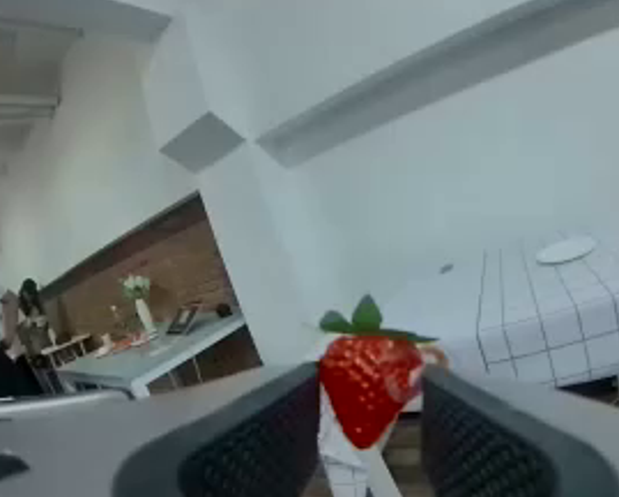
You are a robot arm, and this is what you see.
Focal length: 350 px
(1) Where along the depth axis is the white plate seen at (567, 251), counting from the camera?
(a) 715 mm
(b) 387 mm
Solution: a
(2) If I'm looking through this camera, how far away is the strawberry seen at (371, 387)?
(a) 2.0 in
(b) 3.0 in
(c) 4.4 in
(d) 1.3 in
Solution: c
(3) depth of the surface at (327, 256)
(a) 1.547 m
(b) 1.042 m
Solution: a
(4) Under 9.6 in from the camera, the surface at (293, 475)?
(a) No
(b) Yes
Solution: b
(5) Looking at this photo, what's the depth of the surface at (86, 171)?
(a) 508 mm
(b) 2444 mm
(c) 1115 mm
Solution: b
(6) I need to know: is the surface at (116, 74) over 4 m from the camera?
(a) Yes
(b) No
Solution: b
